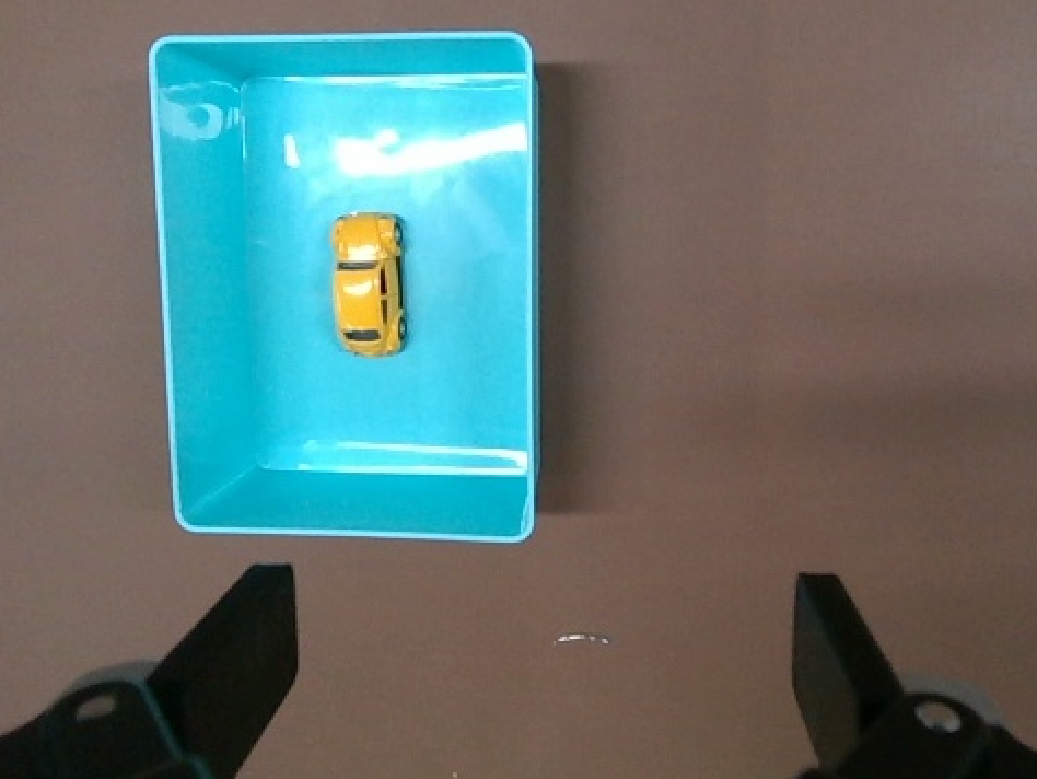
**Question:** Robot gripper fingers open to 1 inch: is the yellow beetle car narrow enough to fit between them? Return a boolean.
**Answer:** False

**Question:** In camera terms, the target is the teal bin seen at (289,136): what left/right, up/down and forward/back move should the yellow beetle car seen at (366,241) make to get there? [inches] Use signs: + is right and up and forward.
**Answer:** [-2, +3, +1]

